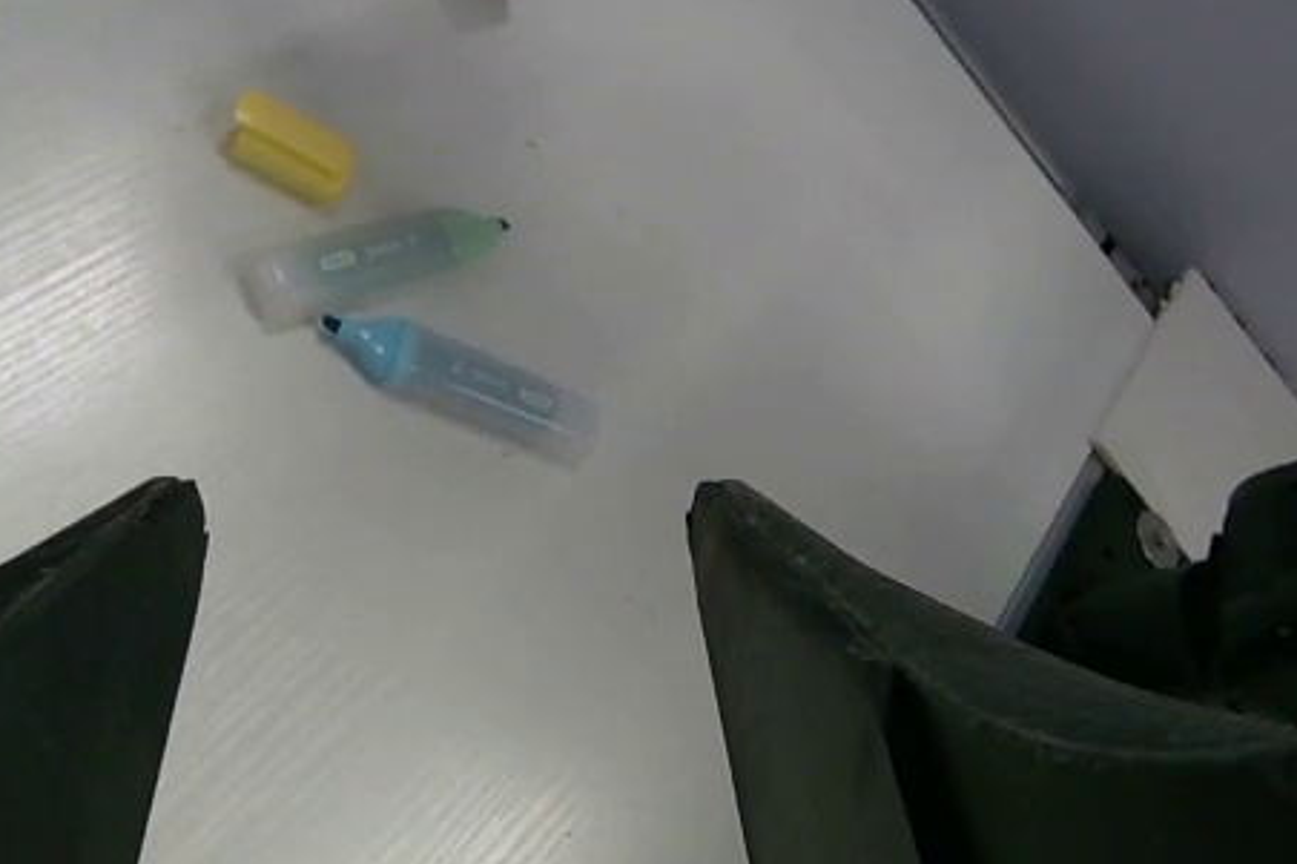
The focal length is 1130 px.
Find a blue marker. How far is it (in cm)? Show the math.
Position in the image: (406, 360)
Opposite edges: (323, 325), (591, 436)
Size in pixels = sqrt((591 - 323)^2 + (436 - 325)^2) = 290 px
True size: about 10.1 cm
Depth = focal length * true size / size in pixels = 1130 * 10.1 / 290 = 39.4 cm
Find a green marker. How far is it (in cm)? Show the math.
Position in the image: (328, 274)
Opposite edges: (366, 224), (386, 296)
Size in pixels = sqrt((386 - 366)^2 + (296 - 224)^2) = 75 px
True size: about 2.5 cm
Depth = focal length * true size / size in pixels = 1130 * 2.5 / 75 = 37.7 cm
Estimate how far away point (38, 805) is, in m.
0.096
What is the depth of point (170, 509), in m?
0.135
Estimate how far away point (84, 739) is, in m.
0.106
